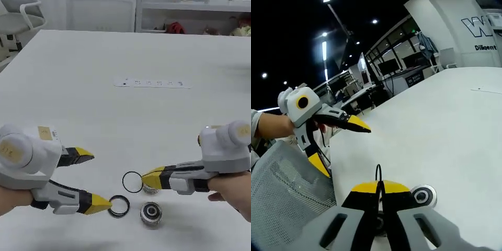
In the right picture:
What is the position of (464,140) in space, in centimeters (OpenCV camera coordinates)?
(17.5, 2.8, 16.8)

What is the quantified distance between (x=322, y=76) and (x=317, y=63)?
999mm

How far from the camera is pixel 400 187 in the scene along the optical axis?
8.4cm

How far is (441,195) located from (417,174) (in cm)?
6.1

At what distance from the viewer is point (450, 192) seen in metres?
0.110

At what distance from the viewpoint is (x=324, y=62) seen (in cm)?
322.7

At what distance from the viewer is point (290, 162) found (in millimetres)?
221

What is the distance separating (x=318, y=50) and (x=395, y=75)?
2.544m

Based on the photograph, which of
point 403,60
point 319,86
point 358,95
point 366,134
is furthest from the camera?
point 319,86

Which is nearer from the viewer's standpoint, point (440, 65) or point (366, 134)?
point (366, 134)

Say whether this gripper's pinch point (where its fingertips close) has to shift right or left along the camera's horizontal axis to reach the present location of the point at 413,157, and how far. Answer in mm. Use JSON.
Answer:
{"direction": "right", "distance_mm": 71}

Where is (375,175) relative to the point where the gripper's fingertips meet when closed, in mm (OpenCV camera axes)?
(-7, 39, 89)

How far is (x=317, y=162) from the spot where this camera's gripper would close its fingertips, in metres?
0.108

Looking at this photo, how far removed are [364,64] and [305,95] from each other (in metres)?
0.613

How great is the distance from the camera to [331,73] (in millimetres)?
4270

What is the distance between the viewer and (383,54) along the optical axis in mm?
3855

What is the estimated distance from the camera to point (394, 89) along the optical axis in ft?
7.506

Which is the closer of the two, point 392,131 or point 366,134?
point 392,131

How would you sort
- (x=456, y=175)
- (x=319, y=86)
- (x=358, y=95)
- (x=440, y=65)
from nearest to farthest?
(x=456, y=175) < (x=358, y=95) < (x=440, y=65) < (x=319, y=86)

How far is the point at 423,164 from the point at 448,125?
0.406ft

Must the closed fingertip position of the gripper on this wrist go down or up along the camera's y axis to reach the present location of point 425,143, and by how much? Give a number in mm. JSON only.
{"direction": "up", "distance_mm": 26}

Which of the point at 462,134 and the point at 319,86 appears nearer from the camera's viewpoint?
the point at 462,134

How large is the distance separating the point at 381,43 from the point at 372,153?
15.322 ft

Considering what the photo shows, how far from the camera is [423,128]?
27.4 centimetres

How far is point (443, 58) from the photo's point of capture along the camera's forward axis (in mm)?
1665

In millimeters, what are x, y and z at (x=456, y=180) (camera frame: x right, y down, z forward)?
(119, 82, 119)

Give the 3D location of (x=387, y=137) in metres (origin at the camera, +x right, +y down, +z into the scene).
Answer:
(0.031, 0.034, 0.322)
